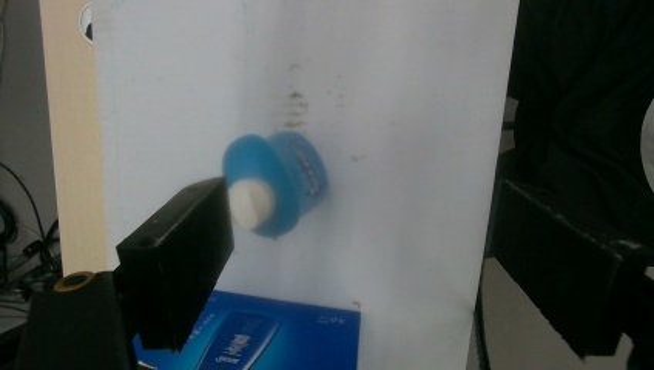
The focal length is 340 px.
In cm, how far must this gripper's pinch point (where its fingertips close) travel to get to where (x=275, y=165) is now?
15.0

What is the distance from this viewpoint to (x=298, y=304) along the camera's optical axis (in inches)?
17.12

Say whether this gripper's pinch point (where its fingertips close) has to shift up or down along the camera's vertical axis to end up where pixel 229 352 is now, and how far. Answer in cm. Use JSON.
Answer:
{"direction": "down", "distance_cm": 16.5}

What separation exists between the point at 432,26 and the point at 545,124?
23.3 cm

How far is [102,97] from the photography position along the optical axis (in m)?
0.439

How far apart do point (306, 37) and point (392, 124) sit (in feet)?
0.471

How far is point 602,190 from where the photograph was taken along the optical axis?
0.442 m

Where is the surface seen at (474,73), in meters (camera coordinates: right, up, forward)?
(0.166, 0.124, 0.370)

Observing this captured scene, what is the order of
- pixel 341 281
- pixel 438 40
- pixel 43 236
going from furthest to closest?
1. pixel 43 236
2. pixel 341 281
3. pixel 438 40

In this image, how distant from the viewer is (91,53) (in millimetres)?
441

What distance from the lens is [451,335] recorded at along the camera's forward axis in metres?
0.421

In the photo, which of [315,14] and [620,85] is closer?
[315,14]

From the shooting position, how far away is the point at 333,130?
0.402 m

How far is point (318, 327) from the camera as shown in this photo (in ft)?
1.282

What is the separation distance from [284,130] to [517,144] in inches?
13.28

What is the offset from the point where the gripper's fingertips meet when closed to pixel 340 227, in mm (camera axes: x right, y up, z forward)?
(7, -47, 306)

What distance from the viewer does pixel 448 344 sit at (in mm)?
423

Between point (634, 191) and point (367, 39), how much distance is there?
15.67 inches

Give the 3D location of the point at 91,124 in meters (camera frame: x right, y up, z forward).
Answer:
(-0.319, 0.083, 0.452)

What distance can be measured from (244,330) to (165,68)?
0.335m

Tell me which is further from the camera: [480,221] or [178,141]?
[178,141]

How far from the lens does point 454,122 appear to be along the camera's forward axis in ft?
1.251

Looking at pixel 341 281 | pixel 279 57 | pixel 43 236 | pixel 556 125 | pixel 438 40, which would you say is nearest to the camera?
pixel 438 40

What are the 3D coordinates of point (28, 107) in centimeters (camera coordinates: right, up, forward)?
(-118.3, 30.8, 132.0)

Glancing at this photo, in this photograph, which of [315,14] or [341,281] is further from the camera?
[341,281]

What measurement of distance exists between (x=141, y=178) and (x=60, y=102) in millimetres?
156

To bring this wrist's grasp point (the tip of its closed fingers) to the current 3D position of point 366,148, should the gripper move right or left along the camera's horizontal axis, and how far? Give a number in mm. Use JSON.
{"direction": "right", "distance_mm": 38}
